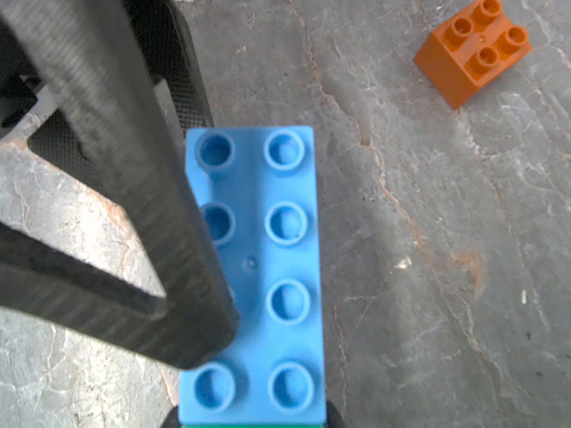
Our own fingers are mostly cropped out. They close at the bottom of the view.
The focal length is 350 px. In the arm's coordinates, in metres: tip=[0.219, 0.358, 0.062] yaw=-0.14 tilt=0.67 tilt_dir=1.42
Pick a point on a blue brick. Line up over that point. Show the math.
Blue brick: pixel (262, 384)
Where the gripper would land: (252, 422)
Gap right in the picture: about 0.001 m
Gap up in the picture: about 0.013 m
Picture right, in the arm's axes = (cos(yaw), sin(yaw)) = (cos(-0.14), sin(-0.14)) = (0.990, -0.140)
Picture up, in the arm's axes = (-sin(yaw), cos(yaw)) = (0.140, 0.990)
Move = gap right * picture right + gap up * picture up = 0.001 * (0.990, -0.140) + 0.013 * (0.140, 0.990) = (0.003, 0.013) m
Target = tip + move = (0.219, 0.358) + (0.003, 0.013) = (0.222, 0.371) m
Length of the move = sqrt(0.003^2 + 0.013^2) = 0.013 m
Lined up to begin with (within 0.02 m)? 0.013 < 0.02, so yes
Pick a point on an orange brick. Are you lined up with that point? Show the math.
Orange brick: pixel (477, 44)
Where the gripper would land: (252, 422)
Gap right in the picture: about 0.098 m
Gap up in the picture: about 0.133 m
Picture right, in the arm's axes = (cos(yaw), sin(yaw)) = (cos(-0.14), sin(-0.14)) = (0.990, -0.140)
Picture up, in the arm's axes = (-sin(yaw), cos(yaw)) = (0.140, 0.990)
Move = gap right * picture right + gap up * picture up = 0.098 * (0.990, -0.140) + 0.133 * (0.140, 0.990) = (0.116, 0.118) m
Target = tip + move = (0.219, 0.358) + (0.116, 0.118) = (0.335, 0.476) m
Length of the move = sqrt(0.116^2 + 0.118^2) = 0.165 m
Lined up (within 0.02 m)? 0.165 >= 0.02, so no
